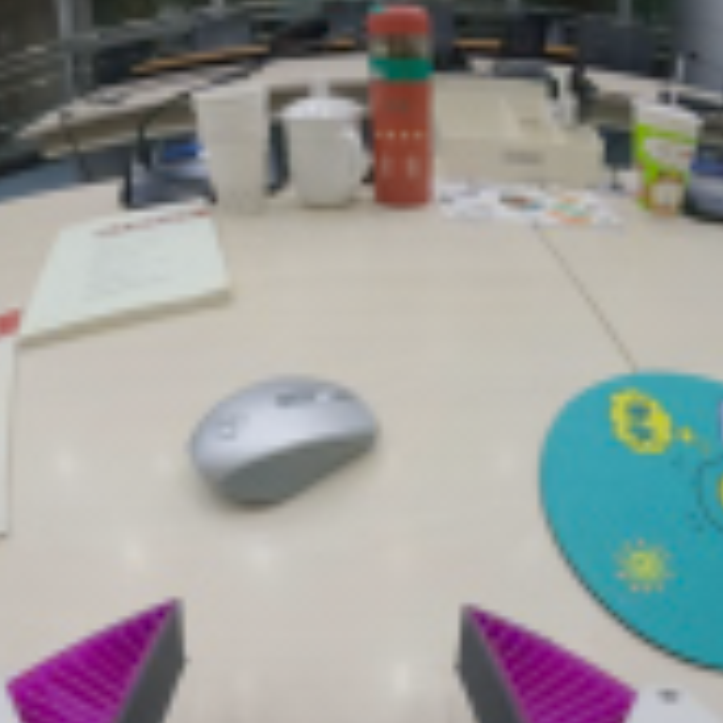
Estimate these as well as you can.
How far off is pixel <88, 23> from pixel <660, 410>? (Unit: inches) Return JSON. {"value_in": 215.0}
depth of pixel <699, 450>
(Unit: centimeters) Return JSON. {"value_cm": 29.6}
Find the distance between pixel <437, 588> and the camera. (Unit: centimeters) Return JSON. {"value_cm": 23.6}
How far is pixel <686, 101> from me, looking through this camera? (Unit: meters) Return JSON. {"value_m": 1.570}
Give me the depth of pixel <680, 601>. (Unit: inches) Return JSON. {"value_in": 8.5}
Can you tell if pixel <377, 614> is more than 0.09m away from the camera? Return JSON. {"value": true}
